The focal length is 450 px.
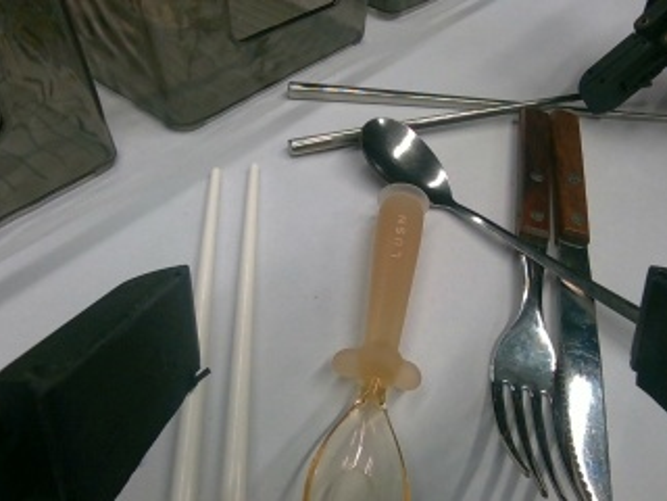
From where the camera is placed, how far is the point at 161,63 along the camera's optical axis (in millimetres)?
193

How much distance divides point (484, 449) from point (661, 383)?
0.228 ft

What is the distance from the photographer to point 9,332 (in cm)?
14.8

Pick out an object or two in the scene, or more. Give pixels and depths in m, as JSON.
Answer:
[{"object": "knife", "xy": [578, 353], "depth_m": 0.150}, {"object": "amber plastic spoon", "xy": [397, 259], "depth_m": 0.159}, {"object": "fork", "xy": [520, 353], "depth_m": 0.150}, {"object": "steel spoon", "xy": [401, 151], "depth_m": 0.199}]

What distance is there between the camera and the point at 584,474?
125 mm

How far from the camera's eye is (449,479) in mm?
127

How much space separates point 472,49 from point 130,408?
310 mm

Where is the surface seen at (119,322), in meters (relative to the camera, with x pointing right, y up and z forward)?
(-0.031, -0.011, 0.069)

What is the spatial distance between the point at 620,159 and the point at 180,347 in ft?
0.814

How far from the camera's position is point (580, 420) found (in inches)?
5.31

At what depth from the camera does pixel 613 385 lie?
14.8 cm

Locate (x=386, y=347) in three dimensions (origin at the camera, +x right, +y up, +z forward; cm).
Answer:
(1.7, -3.0, 14.0)

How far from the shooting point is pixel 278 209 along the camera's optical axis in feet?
0.626

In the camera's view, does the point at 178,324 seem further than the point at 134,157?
No

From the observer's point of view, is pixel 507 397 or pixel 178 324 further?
pixel 507 397

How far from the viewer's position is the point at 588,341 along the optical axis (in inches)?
6.03

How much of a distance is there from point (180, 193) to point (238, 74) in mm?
70

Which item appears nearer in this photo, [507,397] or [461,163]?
[507,397]
